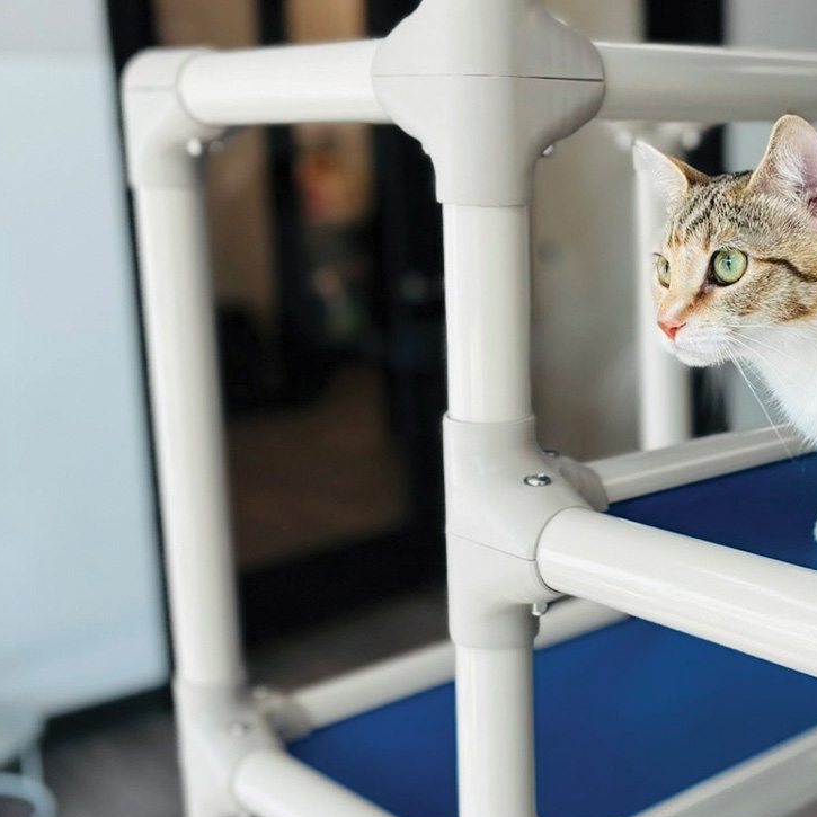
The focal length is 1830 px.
[INFO] width of the vertical pvc pipe @ <188, 434> in scene: 4 centimeters.
[INFO] measured depth of the vertical pvc pipe @ <188, 434>: 107 centimeters.
[INFO] the vertical pvc pipe @ <188, 434> maximum length: 29 centimeters.
